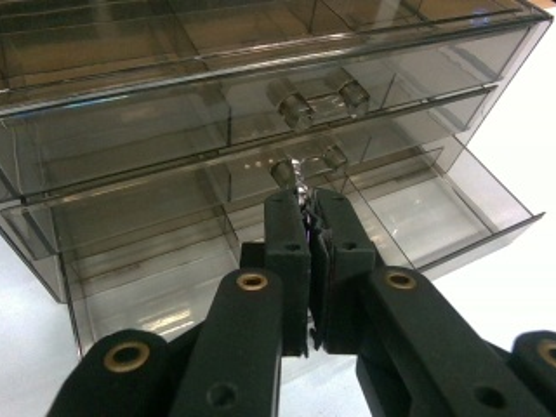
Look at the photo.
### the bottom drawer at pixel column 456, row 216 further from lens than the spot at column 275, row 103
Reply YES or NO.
YES

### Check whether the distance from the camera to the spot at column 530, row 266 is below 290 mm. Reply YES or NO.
YES

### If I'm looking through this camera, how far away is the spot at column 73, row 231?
It's about 13.8 cm away.

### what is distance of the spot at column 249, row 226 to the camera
20.4 cm from the camera.

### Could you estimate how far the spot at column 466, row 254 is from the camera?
The spot at column 466, row 254 sits about 18.1 cm away.

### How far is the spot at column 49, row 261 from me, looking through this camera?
Its depth is about 14.4 cm.

